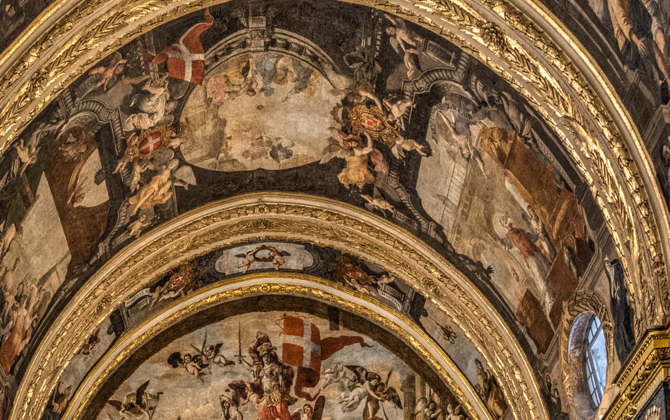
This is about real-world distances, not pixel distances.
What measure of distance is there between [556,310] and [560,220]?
2241 mm

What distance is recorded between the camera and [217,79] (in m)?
21.4

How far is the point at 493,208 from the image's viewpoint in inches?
832

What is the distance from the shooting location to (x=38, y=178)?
20.1 m

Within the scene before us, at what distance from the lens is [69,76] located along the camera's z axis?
1868 cm

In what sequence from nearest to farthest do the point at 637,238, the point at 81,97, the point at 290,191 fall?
the point at 637,238 → the point at 81,97 → the point at 290,191

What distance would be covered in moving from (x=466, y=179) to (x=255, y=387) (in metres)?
8.62

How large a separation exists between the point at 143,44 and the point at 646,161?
809 cm

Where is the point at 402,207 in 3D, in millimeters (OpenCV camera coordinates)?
(1291, -56, 23926)

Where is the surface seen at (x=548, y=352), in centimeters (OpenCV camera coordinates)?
(374, 250, 2187)

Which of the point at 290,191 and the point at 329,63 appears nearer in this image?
the point at 329,63

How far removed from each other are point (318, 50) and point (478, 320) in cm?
669

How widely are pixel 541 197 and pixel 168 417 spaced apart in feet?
37.1

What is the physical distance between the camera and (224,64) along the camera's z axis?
21.1 meters

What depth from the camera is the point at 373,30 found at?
19.8 meters

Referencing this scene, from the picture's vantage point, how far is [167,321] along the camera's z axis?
27.4 m

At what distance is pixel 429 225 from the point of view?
23.7m

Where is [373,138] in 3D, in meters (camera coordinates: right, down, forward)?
(0.68, -1.29, 22.47)

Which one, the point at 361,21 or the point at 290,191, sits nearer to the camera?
the point at 361,21

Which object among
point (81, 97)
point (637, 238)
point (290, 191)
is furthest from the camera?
point (290, 191)

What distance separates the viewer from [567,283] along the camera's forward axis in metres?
20.0

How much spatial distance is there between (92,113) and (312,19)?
12.6 ft

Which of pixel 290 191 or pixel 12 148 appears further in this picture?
pixel 290 191
